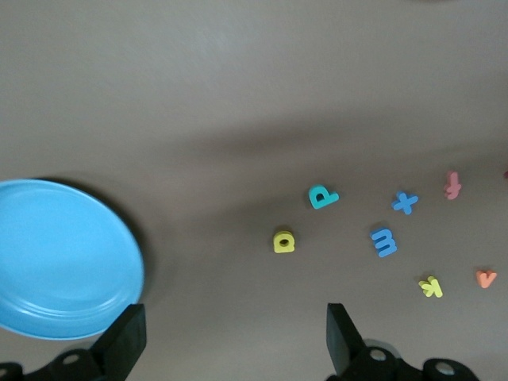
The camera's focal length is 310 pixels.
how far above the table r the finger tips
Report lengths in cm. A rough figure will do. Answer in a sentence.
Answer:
The drop is 19cm.
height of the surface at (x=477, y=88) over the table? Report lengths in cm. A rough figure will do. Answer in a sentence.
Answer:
Its height is 0cm.
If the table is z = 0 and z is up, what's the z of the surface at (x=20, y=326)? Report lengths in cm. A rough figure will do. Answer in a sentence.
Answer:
Its height is 2cm.
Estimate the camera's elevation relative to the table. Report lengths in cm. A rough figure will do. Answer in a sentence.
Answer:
The camera is at 33cm.
